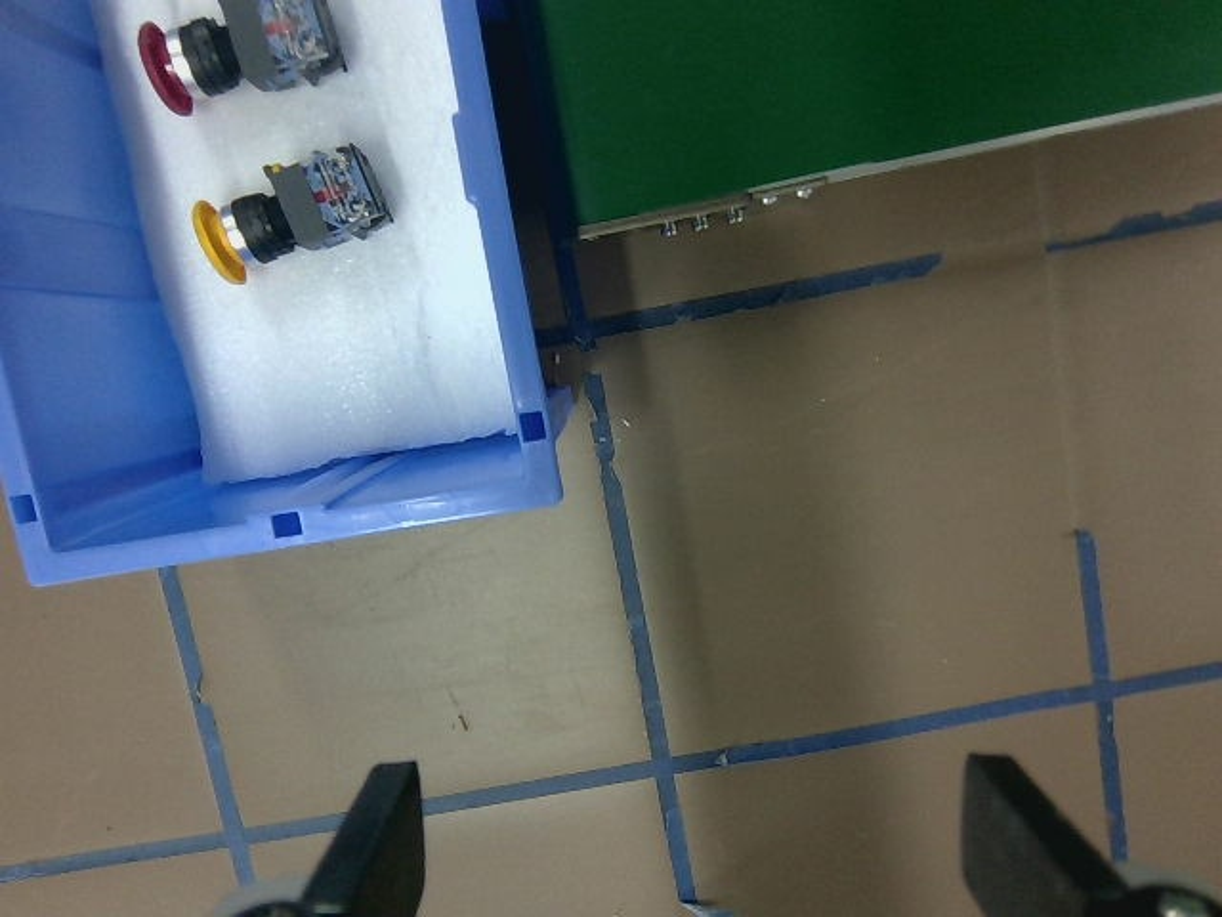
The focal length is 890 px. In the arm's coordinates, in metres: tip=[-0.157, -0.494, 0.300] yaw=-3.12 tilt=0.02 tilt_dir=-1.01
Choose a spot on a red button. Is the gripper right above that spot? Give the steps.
Red button: pixel (239, 50)
Spot straight below the gripper: (651, 515)
Error right in the picture ≈ -0.174 m
Error up in the picture ≈ 0.217 m
Picture right, in the arm's axes = (cos(yaw), sin(yaw)) = (cos(-3.12), sin(-3.12)) = (-1.000, -0.022)
Picture up, in the arm's axes = (-sin(yaw), cos(yaw)) = (0.022, -1.000)
Move = error right × picture right + error up × picture up = -0.174 × (-1.000, -0.022) + 0.217 × (0.022, -1.000) = (0.179, -0.213) m
New position = tip + move = (-0.157, -0.494) + (0.179, -0.213) = (0.022, -0.707) m
Distance to move = √(0.179² + (-0.213)²) = 0.278 m
Lined up (within 0.02 m)? 0.278 ≥ 0.02, so no
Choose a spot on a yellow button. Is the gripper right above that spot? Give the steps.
Yellow button: pixel (298, 205)
Spot straight below the gripper: (651, 515)
Error right in the picture ≈ -0.154 m
Error up in the picture ≈ 0.151 m
Picture right, in the arm's axes = (cos(yaw), sin(yaw)) = (cos(-3.12), sin(-3.12)) = (-1.000, -0.022)
Picture up, in the arm's axes = (-sin(yaw), cos(yaw)) = (0.022, -1.000)
Move = error right × picture right + error up × picture up = -0.154 × (-1.000, -0.022) + 0.151 × (0.022, -1.000) = (0.157, -0.148) m
New position = tip + move = (-0.157, -0.494) + (0.157, -0.148) = (0.000, -0.642) m
Distance to move = √(0.157² + (-0.148)²) = 0.216 m
Lined up (within 0.02 m)? 0.216 ≥ 0.02, so no
